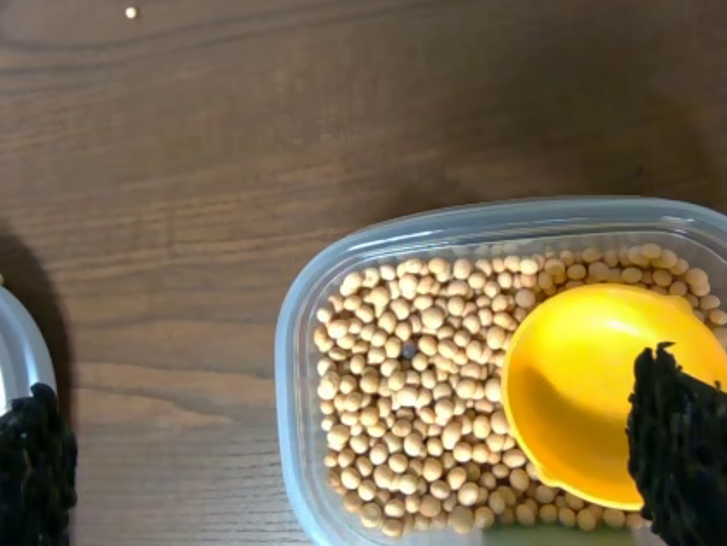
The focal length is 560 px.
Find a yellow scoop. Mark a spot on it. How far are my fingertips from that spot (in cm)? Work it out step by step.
Where the fingertips would meet: at (332, 437), depth: about 9.5 cm
Yellow scoop: at (586, 332), depth: about 18.0 cm
Ahead = object depth - fingertip depth = 18.0 - 9.5 = 8.5 cm
Right of the fingertips: about 8.2 cm
Down from the fingertips: about -0.2 cm
Total distance = sqrt(ahead^2 + right^2 + down^2) = sqrt(8.5^2 + 8.2^2 + (-0.2)^2) = 11.8 cm
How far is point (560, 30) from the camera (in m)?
0.26
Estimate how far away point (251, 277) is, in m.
0.28
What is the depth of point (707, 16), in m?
0.24
